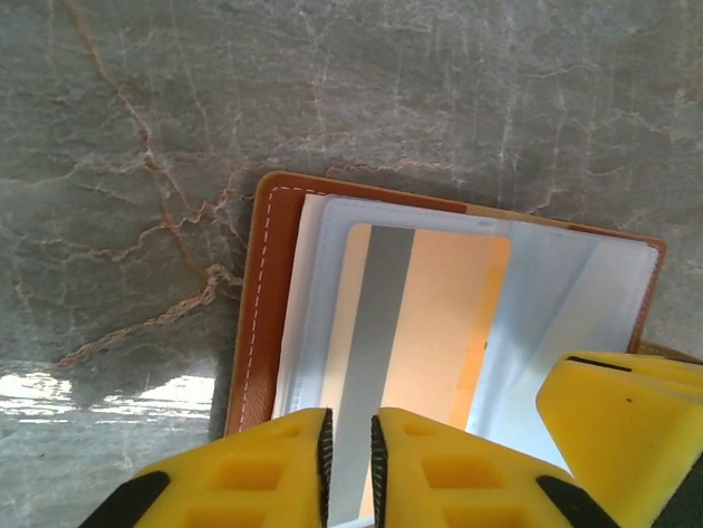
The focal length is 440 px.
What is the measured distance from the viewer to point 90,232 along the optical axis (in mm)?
89

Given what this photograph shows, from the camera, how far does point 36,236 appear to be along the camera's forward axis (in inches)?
3.34

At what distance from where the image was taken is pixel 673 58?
5.80 inches

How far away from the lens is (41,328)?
8.9cm

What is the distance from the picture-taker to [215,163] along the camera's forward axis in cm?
9.5

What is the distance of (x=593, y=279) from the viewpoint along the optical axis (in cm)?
14.6

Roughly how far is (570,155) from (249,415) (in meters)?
0.123

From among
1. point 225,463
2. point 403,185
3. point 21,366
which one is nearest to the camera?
point 225,463

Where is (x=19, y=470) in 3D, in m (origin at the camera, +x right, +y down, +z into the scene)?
(-0.073, 0.046, 0.095)

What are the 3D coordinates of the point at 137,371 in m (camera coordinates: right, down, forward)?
(-0.049, 0.025, 0.100)

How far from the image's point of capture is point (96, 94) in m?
0.083

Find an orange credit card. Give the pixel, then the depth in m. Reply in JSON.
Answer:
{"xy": [441, 320], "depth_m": 0.120}

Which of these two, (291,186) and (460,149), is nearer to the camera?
(291,186)

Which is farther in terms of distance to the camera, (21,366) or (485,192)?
(485,192)

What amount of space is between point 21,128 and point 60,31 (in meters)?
0.019

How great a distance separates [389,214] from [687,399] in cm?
7.2

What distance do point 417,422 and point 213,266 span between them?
0.185ft

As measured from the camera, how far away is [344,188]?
0.102m
